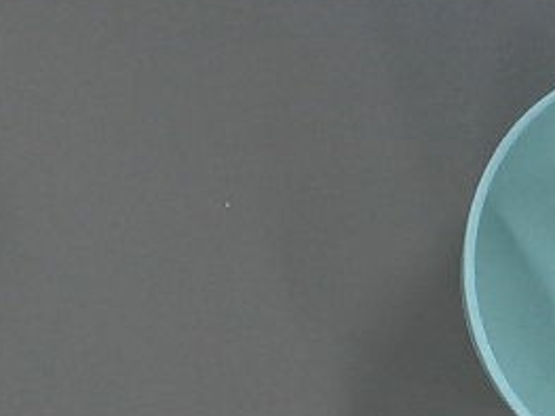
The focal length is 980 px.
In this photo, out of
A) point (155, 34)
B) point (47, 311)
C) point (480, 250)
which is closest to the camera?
point (480, 250)

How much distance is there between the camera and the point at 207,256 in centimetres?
33.2

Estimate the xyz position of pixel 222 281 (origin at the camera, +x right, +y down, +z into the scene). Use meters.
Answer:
(-0.018, 0.025, 0.331)

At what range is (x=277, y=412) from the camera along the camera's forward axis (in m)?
0.324

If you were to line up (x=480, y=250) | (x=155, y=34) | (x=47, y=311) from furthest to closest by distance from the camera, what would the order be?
(x=155, y=34) → (x=47, y=311) → (x=480, y=250)

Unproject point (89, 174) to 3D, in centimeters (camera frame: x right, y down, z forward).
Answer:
(-6.2, -1.1, 33.4)

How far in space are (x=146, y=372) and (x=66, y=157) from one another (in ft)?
0.250

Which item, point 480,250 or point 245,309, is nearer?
point 480,250

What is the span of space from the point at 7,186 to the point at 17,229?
14mm

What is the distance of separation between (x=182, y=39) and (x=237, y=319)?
98 mm

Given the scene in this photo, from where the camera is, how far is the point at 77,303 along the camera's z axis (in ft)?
1.068

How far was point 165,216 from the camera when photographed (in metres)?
0.334

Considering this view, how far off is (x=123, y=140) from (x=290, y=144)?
0.183 feet

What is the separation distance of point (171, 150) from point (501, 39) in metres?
0.125

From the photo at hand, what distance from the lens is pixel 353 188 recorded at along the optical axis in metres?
0.342

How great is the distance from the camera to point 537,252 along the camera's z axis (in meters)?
0.337

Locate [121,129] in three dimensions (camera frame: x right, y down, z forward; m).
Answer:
(-0.052, -0.026, 0.338)

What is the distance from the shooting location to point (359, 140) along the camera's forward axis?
1.133 feet

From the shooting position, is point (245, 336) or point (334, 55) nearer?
point (245, 336)

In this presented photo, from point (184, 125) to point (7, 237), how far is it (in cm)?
6.9

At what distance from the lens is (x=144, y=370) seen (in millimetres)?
323

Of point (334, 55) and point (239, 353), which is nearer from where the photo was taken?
point (239, 353)

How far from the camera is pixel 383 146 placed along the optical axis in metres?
0.346
